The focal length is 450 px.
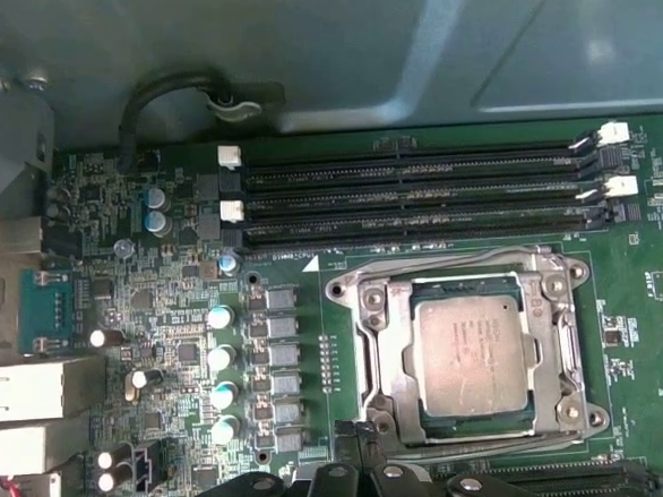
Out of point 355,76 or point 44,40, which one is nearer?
point 44,40

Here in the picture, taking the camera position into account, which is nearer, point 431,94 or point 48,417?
point 48,417

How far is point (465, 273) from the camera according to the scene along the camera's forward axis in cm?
17.2

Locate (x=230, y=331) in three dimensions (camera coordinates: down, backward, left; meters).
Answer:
(0.032, -0.170, 0.039)

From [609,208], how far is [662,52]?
0.053 metres

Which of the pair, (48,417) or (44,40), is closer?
(44,40)

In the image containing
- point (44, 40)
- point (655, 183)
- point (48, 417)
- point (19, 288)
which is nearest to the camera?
point (44, 40)

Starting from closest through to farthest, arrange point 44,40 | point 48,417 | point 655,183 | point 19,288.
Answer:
point 44,40
point 48,417
point 19,288
point 655,183

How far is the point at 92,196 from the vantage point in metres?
0.177

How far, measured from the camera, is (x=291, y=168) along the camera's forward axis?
17.7 centimetres

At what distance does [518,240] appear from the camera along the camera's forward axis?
0.176m

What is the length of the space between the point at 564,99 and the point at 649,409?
12.3 centimetres

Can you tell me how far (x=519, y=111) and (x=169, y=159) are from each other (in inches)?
5.55

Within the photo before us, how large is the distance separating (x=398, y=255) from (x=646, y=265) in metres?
0.099

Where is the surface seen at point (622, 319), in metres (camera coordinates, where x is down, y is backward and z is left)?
(0.028, -0.172, -0.114)

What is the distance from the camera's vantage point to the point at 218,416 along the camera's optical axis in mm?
165

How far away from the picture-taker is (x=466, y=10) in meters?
0.118

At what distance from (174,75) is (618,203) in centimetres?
16.0

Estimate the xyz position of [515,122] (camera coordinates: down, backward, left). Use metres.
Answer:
(-0.051, -0.184, -0.075)

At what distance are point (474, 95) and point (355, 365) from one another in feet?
0.355

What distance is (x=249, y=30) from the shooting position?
0.125 metres

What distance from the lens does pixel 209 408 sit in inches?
6.50

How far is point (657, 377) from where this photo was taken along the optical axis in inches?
6.67
